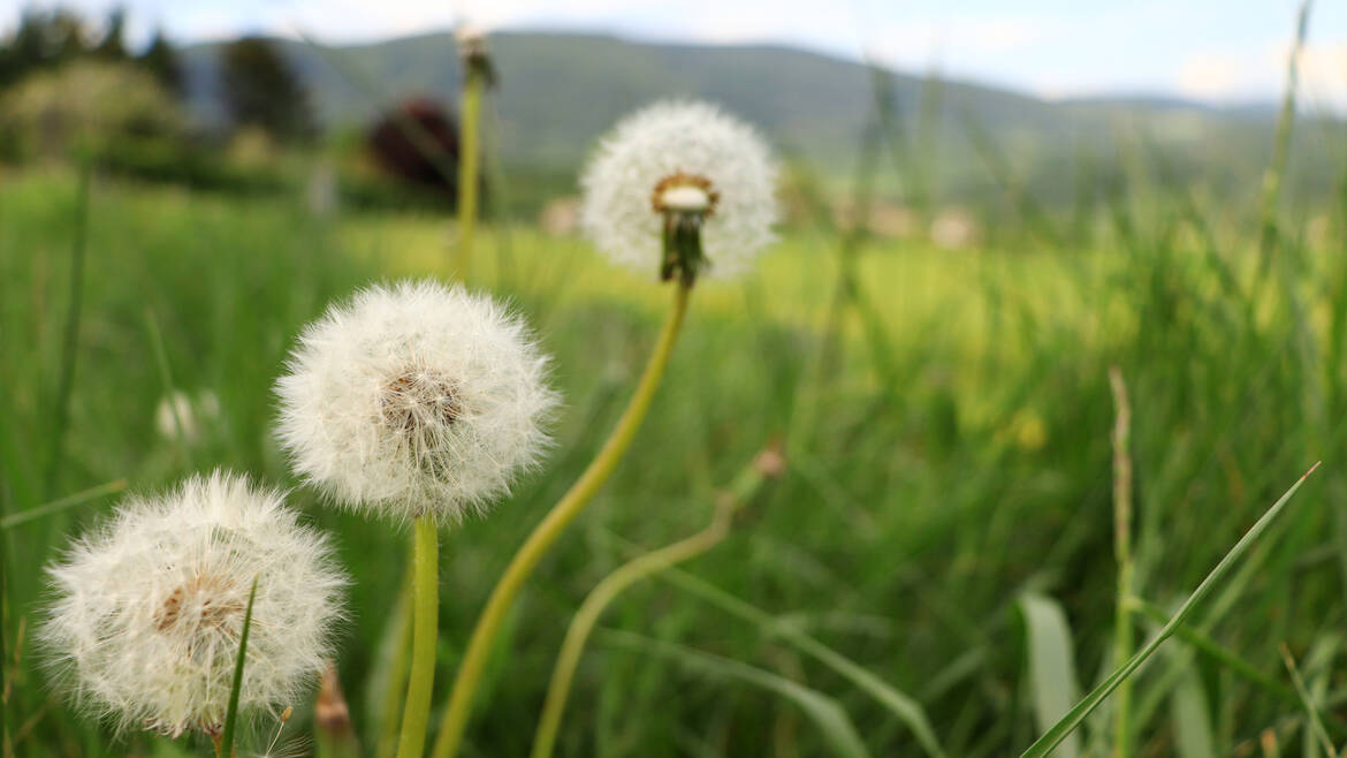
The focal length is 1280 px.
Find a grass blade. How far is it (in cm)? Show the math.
Pixel: (1123, 558)
Edges: (1115, 365), (1123, 757)
Apparent size = √((1123 - 1115)² + (757 - 365)²) = 392 px
Physical size ≈ 7.5 cm
Depth = focal length × physical size / apparent size = 1280 × 7.5 / 392 = 24.5 cm
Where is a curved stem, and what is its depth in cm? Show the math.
Pixel: (594, 613)
Edges: (532, 752), (721, 507)
Apparent size = √((721 - 532)² + (752 - 507)²) = 309 px
Physical size ≈ 7.2 cm
Depth = focal length × physical size / apparent size = 1280 × 7.2 / 309 = 29.8 cm
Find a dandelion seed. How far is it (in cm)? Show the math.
Pixel: (191, 606)
Edges: (52, 654), (332, 560)
Apparent size = √((332 - 52)² + (654 - 560)²) = 295 px
Physical size ≈ 4.4 cm
Depth = focal length × physical size / apparent size = 1280 × 4.4 / 295 = 19.1 cm
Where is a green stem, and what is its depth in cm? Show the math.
Pixel: (469, 167)
Edges: (464, 278), (472, 65)
Apparent size = √((472 - 464)² + (278 - 65)²) = 213 px
Physical size ≈ 4.9 cm
Depth = focal length × physical size / apparent size = 1280 × 4.9 / 213 = 29.4 cm
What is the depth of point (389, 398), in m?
0.193
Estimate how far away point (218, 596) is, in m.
0.189
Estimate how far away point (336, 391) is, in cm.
19.6
